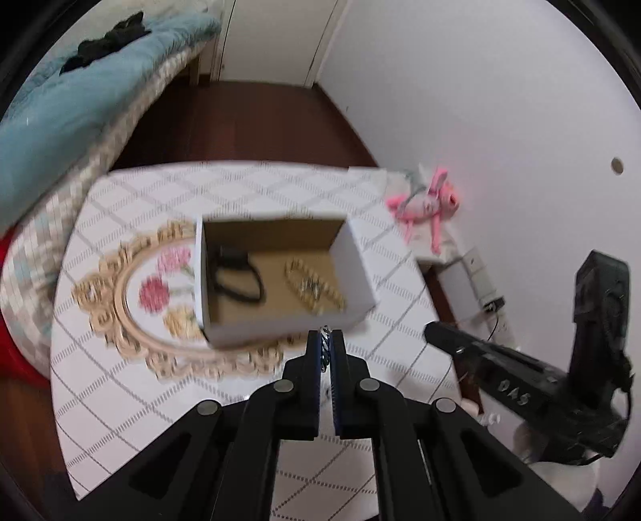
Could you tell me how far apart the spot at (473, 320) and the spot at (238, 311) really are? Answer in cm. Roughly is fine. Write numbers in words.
Eighty-four centimetres.

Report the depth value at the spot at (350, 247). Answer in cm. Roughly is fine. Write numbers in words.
Thirty centimetres.

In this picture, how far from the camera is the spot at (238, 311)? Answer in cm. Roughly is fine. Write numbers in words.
Twenty-seven centimetres.

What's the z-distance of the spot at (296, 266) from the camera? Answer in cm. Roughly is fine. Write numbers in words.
Thirty-two centimetres.

